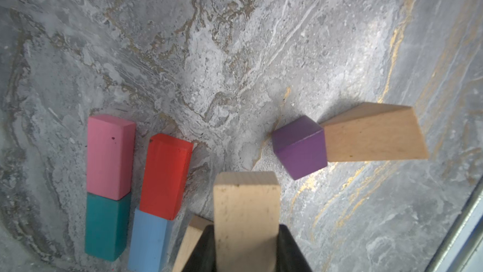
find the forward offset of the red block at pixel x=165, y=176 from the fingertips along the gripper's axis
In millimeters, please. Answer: 47 mm
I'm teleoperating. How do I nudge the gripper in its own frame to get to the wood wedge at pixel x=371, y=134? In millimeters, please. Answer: right 72 mm, up 40 mm, forward 32 mm
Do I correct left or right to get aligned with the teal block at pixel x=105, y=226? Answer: left
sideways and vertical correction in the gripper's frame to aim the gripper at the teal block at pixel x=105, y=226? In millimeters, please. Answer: left 121 mm, down 48 mm
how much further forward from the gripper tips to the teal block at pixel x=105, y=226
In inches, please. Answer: 1.6 in
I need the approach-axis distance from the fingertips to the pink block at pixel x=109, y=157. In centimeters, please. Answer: 5.4 cm
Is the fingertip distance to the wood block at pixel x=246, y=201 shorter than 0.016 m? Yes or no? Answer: no
